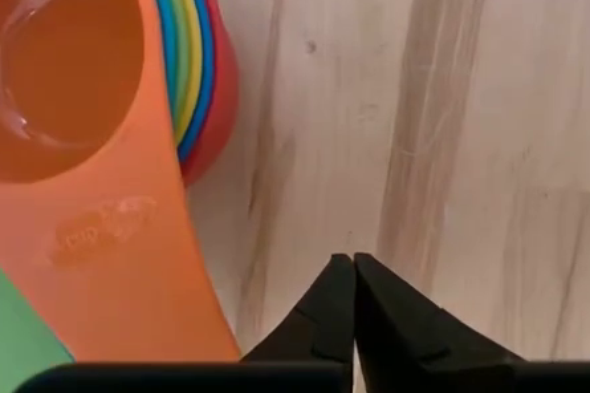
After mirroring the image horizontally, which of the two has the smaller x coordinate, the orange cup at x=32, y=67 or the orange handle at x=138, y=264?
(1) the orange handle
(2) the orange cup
(1)
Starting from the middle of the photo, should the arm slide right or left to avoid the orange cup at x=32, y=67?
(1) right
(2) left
(1)
